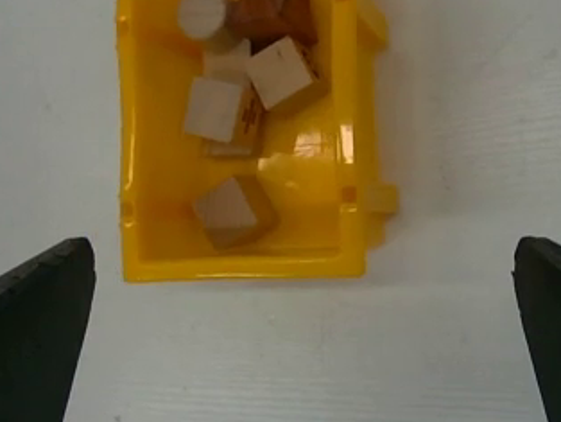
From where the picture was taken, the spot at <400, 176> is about 362 millimeters away.
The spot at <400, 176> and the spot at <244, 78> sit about 97 millimeters from each other.
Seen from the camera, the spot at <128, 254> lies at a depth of 330 millimeters.
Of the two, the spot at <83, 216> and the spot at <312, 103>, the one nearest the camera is the spot at <312, 103>.
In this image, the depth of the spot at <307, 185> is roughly 377 millimeters.
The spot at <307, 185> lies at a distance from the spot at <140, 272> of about 101 millimeters.
